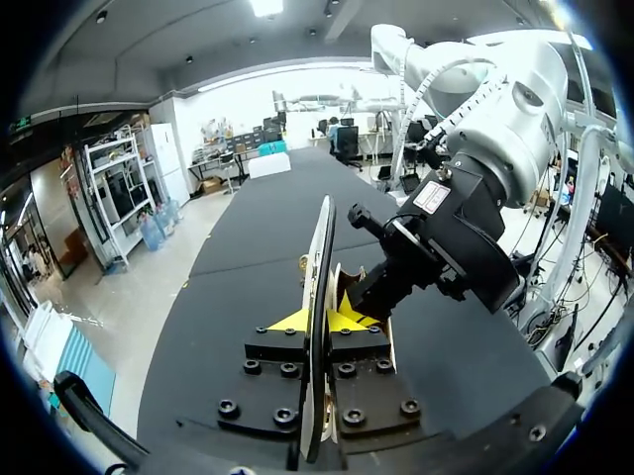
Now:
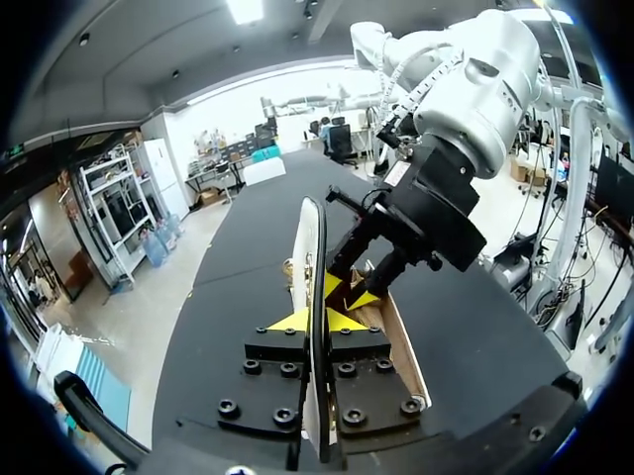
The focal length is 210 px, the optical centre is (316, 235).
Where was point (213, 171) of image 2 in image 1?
[217, 160]
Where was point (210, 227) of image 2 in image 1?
[210, 216]
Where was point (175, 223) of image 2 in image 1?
[175, 209]
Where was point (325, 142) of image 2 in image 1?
[332, 142]
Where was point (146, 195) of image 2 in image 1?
[148, 178]
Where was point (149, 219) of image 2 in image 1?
[148, 202]
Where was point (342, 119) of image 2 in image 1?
[351, 120]
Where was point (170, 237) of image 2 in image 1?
[169, 222]
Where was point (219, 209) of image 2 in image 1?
[220, 198]
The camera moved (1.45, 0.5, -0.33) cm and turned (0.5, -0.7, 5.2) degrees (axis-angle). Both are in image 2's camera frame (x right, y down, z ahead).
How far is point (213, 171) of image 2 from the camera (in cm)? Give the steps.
In image 1: (217, 160)
Lens distortion: too large to triangulate
Depth ≈ 463.5 cm
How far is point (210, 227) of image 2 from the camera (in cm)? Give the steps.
In image 1: (210, 216)
Lens distortion: too large to triangulate
Depth ≈ 335.0 cm
